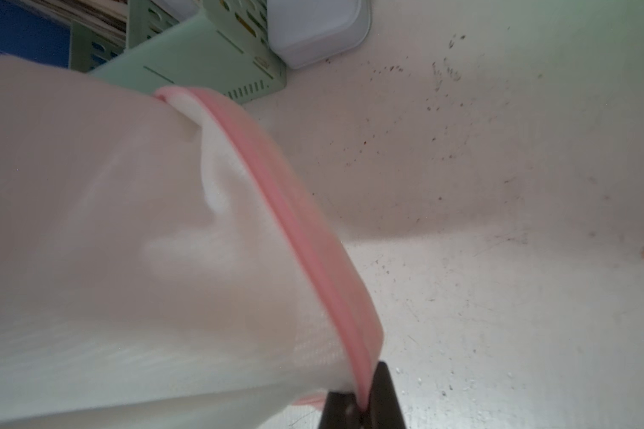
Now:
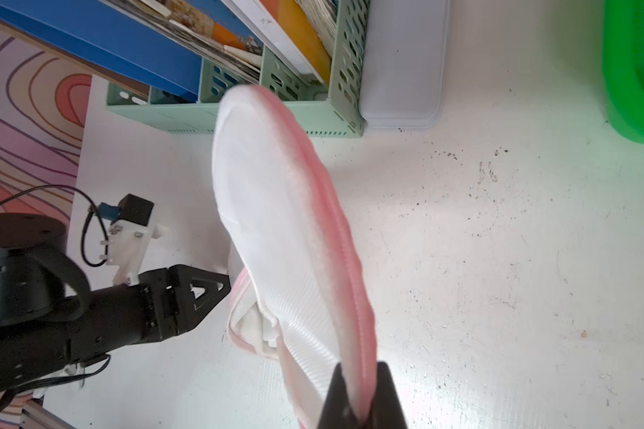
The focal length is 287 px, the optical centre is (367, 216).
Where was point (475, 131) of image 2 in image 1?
[418, 29]
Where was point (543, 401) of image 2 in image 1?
[610, 379]
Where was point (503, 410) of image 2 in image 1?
[550, 409]
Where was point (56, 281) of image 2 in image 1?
moved
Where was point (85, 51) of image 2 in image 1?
out of view
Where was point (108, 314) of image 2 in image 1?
moved
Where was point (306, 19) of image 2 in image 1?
out of view
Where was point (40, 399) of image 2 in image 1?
out of view
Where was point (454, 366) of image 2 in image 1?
[459, 356]
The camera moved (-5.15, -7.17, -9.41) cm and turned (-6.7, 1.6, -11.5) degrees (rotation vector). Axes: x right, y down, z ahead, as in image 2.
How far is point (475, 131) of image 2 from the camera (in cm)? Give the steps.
Match in image 1: (418, 29)
Lens distortion: small, but non-square pixels can throw off triangulation
Depth by eye ≈ 31.1 cm
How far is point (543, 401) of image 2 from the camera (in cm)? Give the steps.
Match in image 1: (610, 379)
Lens distortion: small, but non-square pixels can throw off triangulation
Depth by eye ≈ 27.4 cm
